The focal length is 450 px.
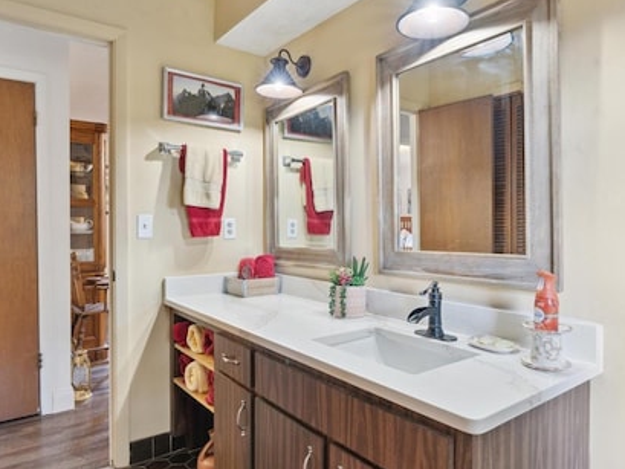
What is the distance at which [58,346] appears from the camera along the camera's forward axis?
2956 mm

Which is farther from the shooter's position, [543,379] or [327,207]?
[327,207]

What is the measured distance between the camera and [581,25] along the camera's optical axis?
4.08 feet

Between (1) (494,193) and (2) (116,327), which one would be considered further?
(2) (116,327)

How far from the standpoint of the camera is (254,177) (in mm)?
2631

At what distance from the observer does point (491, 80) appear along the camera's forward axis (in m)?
1.47

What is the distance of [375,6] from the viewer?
1900 mm

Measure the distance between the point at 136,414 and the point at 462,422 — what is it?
191 centimetres

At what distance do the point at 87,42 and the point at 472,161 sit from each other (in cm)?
188

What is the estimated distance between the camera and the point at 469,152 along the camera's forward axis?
1.56 metres

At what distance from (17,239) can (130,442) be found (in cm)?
143

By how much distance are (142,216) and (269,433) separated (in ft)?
4.23

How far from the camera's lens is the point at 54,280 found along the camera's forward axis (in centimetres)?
294

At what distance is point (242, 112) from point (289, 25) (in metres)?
0.55

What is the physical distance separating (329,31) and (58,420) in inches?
107

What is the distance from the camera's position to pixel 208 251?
8.21 ft

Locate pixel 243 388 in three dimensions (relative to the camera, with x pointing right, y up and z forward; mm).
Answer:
(-240, -551, 1633)

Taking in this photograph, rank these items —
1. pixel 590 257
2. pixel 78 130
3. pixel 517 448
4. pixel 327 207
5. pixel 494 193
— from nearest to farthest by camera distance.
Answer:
pixel 517 448 < pixel 590 257 < pixel 494 193 < pixel 327 207 < pixel 78 130

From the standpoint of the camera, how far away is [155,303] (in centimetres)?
234

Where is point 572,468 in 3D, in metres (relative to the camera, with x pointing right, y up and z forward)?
(0.69, -0.62, 1.16)

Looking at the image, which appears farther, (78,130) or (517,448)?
(78,130)

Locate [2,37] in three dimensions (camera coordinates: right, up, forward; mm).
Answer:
(-1788, 1143, 2747)

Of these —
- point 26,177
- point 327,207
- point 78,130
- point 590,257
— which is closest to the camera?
point 590,257
